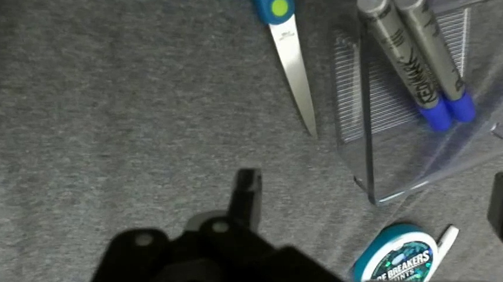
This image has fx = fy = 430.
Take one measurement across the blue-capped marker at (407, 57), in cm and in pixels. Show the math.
Real size ≈ 1.5 cm
Endpoints: (393, 65), (419, 51)
Apparent size = √((419 − 393)² + (65 − 51)²) = 30 px
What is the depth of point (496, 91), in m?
0.348
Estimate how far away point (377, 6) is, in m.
0.191
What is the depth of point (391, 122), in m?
0.321
